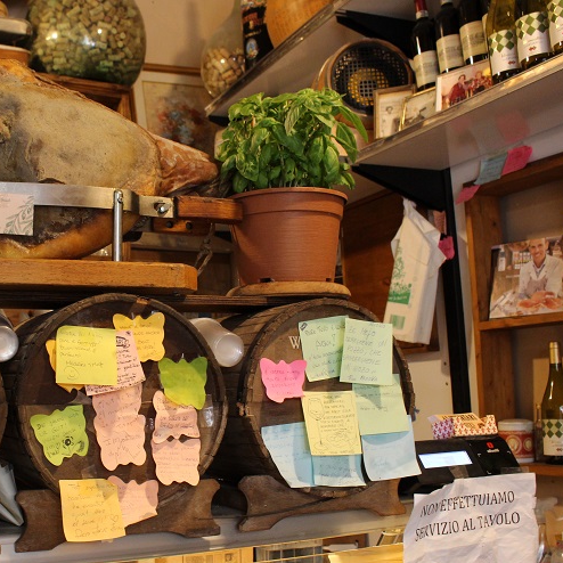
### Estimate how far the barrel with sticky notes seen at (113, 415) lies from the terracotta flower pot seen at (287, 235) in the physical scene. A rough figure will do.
Around 0.4 m.

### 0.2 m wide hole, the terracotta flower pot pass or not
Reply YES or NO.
YES

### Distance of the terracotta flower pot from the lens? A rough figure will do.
That's 1.7 m.

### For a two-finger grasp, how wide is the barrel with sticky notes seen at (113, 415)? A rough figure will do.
Roughly 0.3 m.

